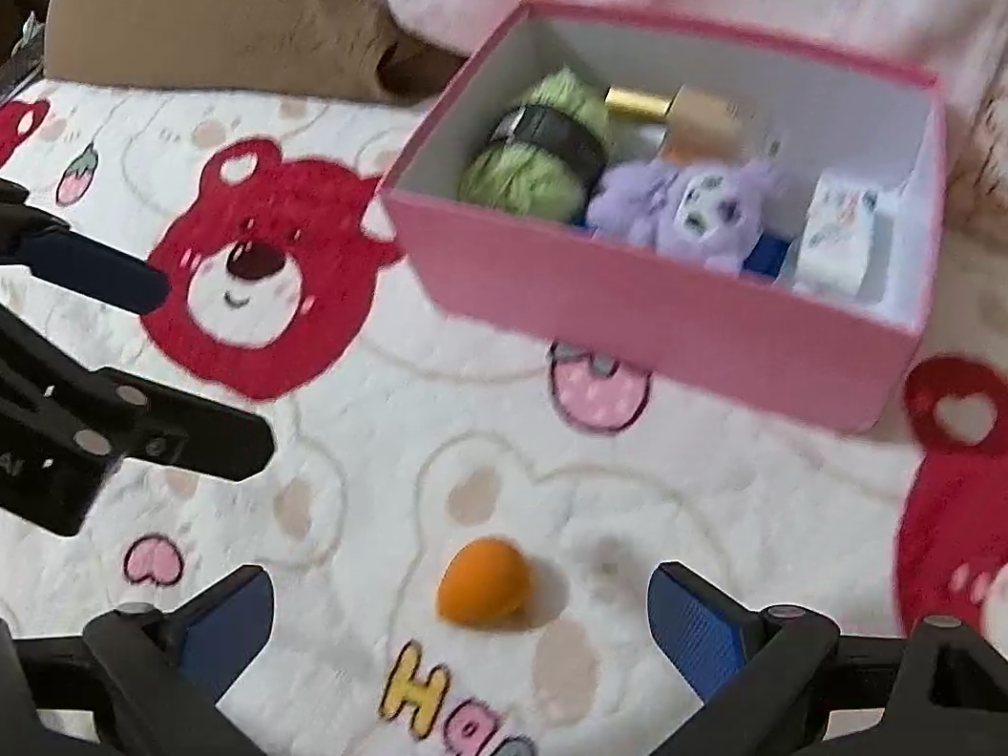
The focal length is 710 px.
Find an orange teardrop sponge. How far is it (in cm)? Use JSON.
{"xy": [485, 580], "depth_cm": 33.3}
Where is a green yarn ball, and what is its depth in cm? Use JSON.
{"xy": [542, 156], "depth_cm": 40.3}
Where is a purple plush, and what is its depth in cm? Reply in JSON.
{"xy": [695, 203], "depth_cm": 38.0}
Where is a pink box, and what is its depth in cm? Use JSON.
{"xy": [647, 318], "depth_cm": 35.0}
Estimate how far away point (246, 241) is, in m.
0.52
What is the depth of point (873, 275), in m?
0.39
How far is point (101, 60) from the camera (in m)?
0.69
